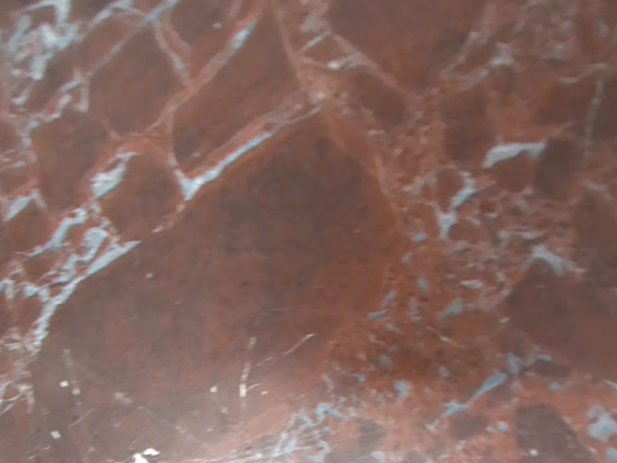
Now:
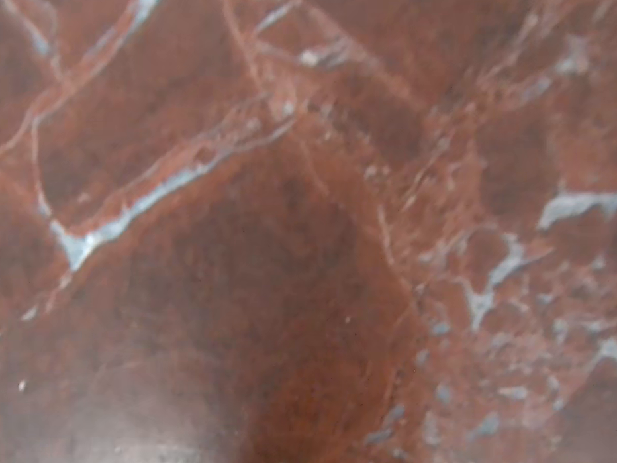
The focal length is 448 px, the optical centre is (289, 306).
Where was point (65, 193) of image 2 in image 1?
[185, 152]
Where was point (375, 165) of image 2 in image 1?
[374, 129]
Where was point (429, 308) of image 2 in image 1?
[411, 223]
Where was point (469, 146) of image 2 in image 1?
[435, 115]
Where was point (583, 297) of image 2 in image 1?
[518, 215]
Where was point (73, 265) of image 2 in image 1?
[186, 197]
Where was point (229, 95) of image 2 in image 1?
[285, 90]
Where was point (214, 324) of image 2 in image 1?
[270, 235]
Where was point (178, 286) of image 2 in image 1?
[249, 210]
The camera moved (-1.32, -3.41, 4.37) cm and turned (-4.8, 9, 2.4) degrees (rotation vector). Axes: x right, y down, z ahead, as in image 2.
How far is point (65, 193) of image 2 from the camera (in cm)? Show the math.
Match in image 1: (185, 152)
Lens distortion: small, but non-square pixels can throw off triangulation
Depth by eye ≈ 8.4 cm
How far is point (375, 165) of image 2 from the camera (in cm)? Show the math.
Match in image 1: (374, 129)
Lens distortion: small, but non-square pixels can throw off triangulation
Depth by eye ≈ 8.0 cm
